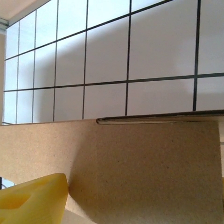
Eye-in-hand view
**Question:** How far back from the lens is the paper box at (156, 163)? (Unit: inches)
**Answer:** 2.5 in.

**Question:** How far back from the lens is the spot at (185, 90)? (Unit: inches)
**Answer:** 8.4 in.

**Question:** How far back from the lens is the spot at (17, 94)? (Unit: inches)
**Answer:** 21.4 in.

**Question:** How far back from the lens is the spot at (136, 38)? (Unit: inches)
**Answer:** 10.4 in.

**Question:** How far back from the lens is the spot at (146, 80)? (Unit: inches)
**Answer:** 9.9 in.

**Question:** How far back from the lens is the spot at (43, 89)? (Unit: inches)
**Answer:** 17.3 in.

